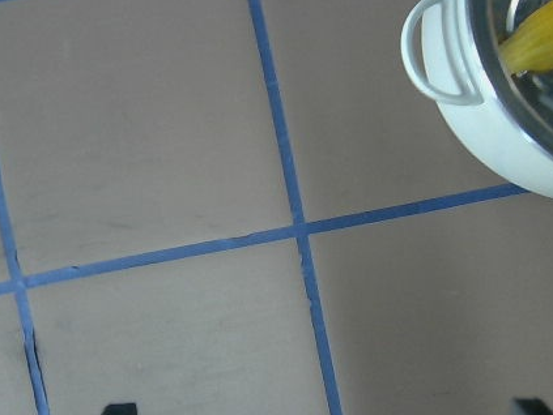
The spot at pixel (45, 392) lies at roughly 50.6cm from the camera.
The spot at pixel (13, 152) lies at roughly 49.6cm from the camera.
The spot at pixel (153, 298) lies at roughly 49.7cm from the camera.
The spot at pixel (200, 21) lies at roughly 48.4cm from the camera.
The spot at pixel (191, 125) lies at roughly 48.8cm from the camera.
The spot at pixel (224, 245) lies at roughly 49.2cm from the camera.
